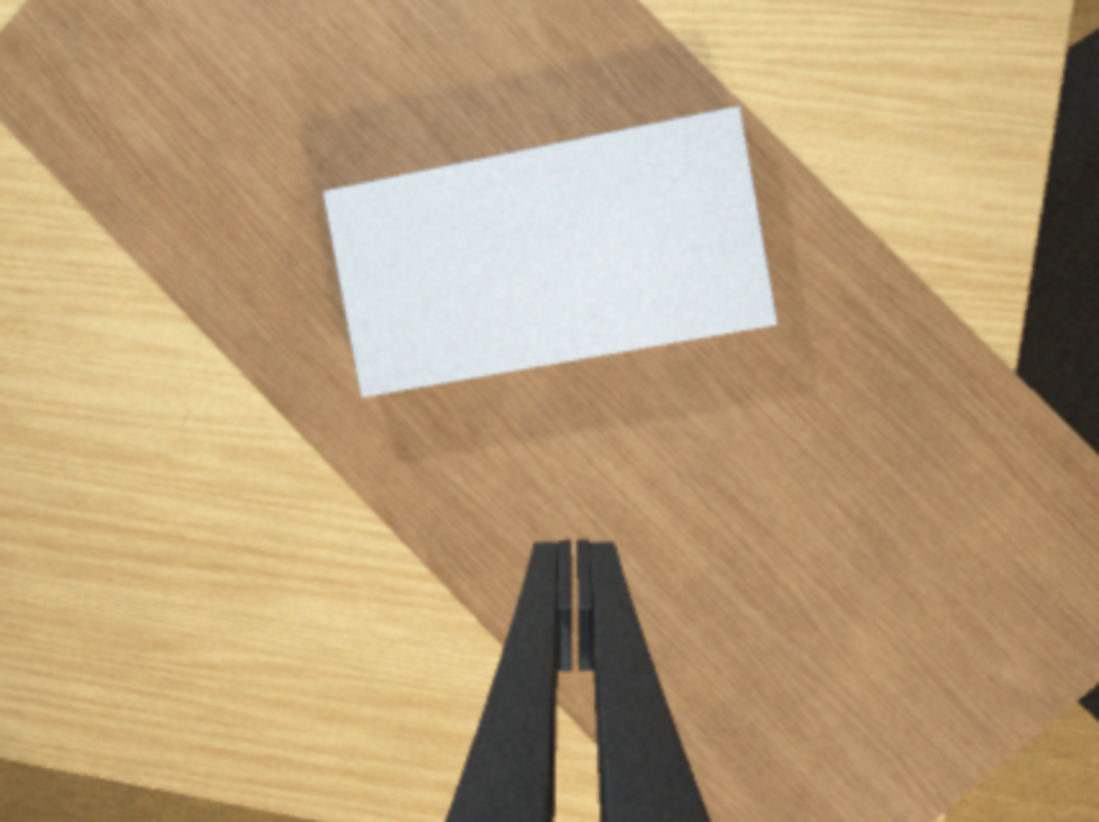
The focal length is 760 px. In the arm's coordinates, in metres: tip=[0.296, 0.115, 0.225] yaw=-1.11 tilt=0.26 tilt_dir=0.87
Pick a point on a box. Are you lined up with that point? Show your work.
Box: pixel (552, 254)
Spot straight below the gripper: (624, 402)
Error right in the image: about -0.035 m
Error up in the image: about 0.075 m
Image right, in the arm's axes = (cos(yaw), sin(yaw)) = (cos(-1.11), sin(-1.11)) = (0.445, -0.896)
Image up, in the arm's axes = (-sin(yaw), cos(yaw)) = (0.896, 0.445)
Move = error right * image right + error up * image up = -0.035 * (0.445, -0.896) + 0.075 * (0.896, 0.445) = (0.052, 0.065) m
Goal = tip + move = (0.296, 0.115) + (0.052, 0.065) = (0.348, 0.180) m
Length of the move = sqrt(0.052^2 + 0.065^2) = 0.083 m
Lined up (within 0.02 m)? 0.083 >= 0.02, so no
